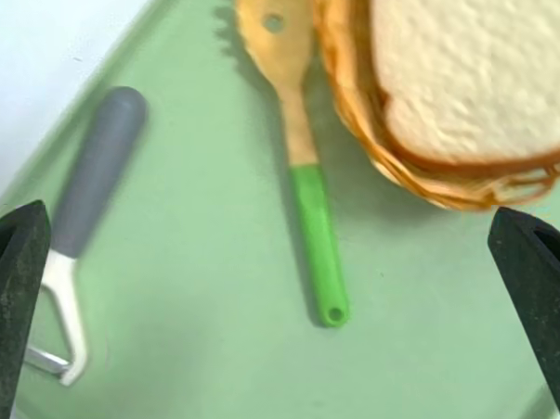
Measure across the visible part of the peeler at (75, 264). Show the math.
True size: about 14.3 cm
Endpoints: (50, 373), (118, 87)
Size in the image = sqrt((118 - 50)^2 + (373 - 87)^2) = 294 px
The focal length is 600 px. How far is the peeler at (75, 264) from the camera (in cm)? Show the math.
Depth = focal length * true size / size in the image = 600 * 14.3 / 294 = 29.2 cm
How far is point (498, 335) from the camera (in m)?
0.28
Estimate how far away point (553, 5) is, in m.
0.22
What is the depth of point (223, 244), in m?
0.29
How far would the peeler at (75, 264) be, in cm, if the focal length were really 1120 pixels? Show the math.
Depth = focal length * true size / size in the image = 1120 * 14.3 / 294 = 54.5 cm
